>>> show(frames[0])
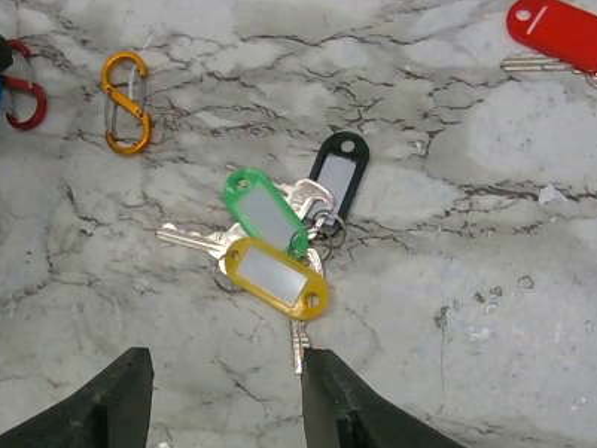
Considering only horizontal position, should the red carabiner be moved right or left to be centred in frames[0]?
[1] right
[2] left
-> 1
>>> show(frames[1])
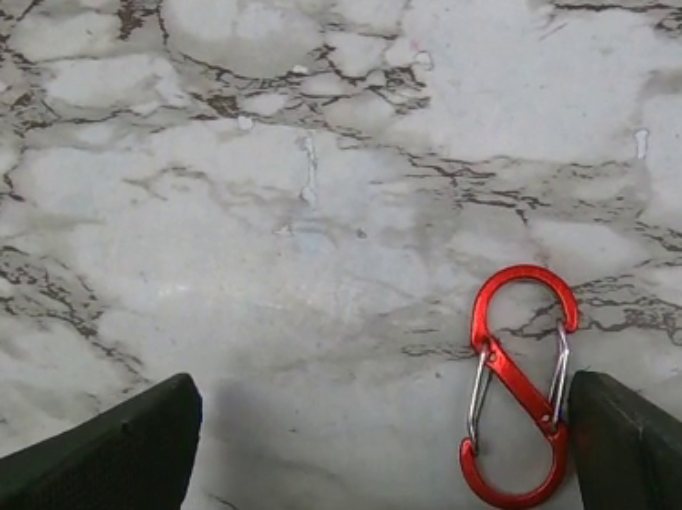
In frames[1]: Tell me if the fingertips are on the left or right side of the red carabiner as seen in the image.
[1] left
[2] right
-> 1
